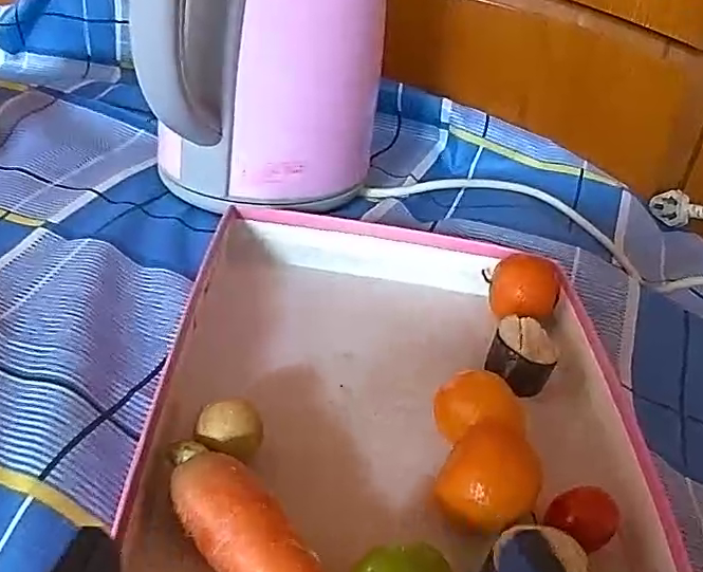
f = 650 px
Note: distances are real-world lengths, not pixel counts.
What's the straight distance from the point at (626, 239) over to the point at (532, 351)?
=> 0.249 m
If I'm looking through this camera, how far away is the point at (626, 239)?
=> 0.485 m
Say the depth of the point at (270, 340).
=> 0.293 m
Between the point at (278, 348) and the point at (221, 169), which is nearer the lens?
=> the point at (278, 348)
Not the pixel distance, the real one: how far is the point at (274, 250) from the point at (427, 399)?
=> 0.122 m
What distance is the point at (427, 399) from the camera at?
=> 0.281 m
